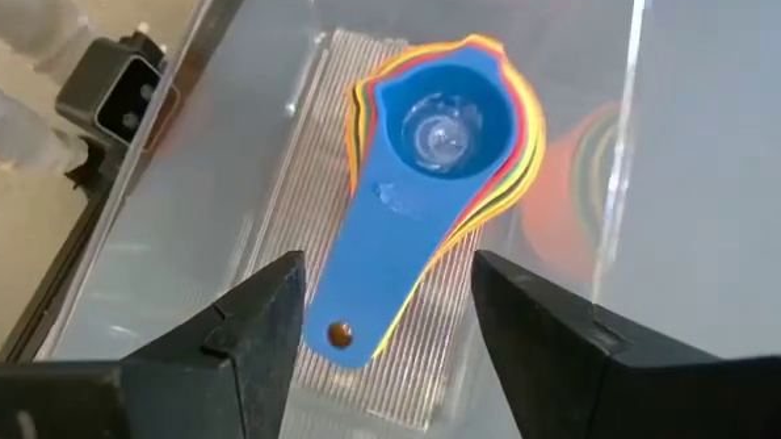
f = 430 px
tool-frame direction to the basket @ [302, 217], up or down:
down
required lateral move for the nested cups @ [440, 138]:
right
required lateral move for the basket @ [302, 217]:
left
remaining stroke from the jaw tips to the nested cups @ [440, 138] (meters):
0.061
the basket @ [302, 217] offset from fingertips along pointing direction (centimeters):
12.2
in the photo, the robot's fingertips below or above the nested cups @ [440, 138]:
below
